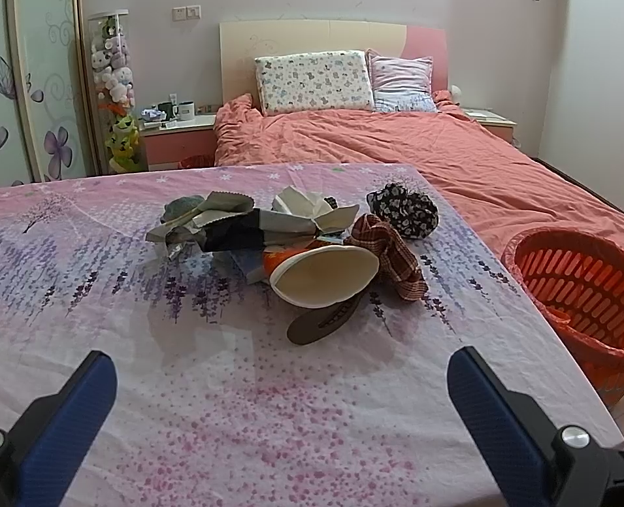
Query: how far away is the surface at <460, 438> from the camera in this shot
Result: about 24.9 cm
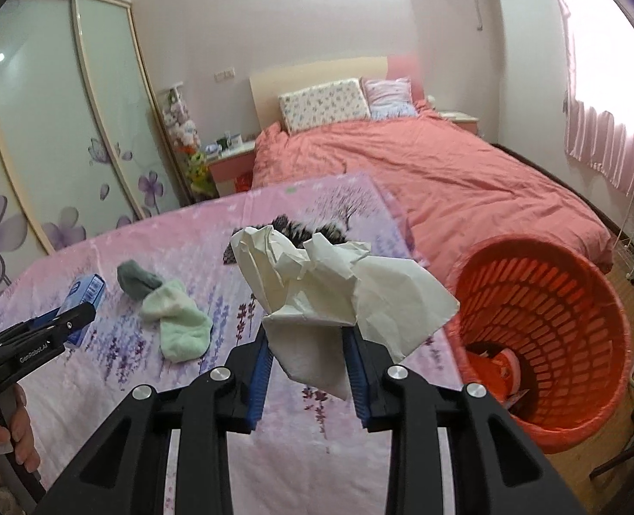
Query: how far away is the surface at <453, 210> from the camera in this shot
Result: about 81.5 cm
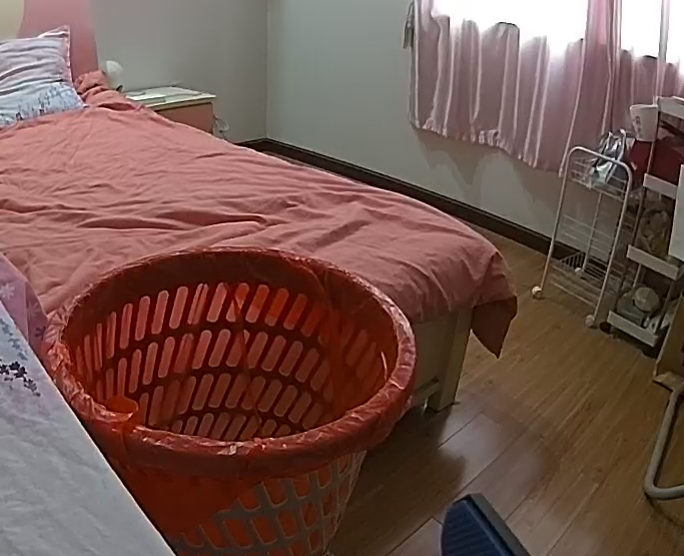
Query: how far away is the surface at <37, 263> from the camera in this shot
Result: about 106.1 cm
